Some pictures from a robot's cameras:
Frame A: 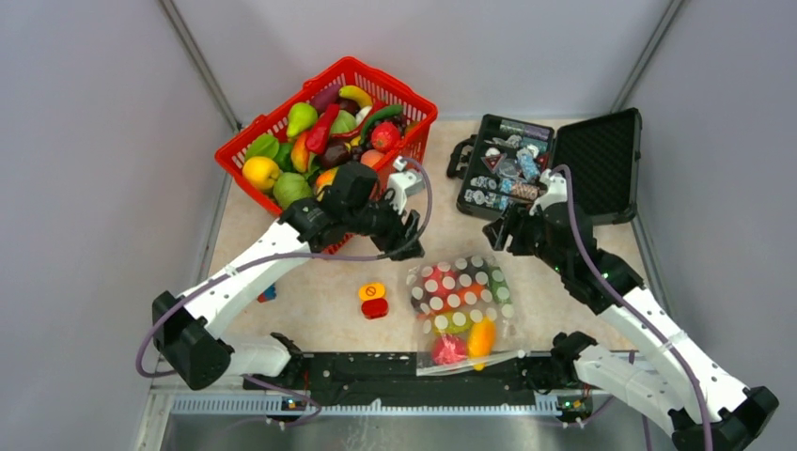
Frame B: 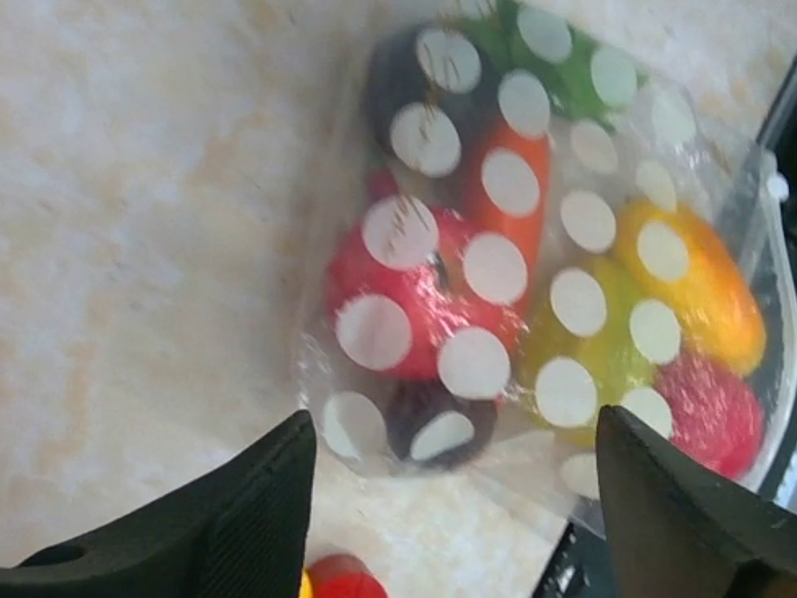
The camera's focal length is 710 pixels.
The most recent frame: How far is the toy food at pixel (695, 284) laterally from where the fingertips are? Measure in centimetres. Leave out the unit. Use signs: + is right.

+11.2

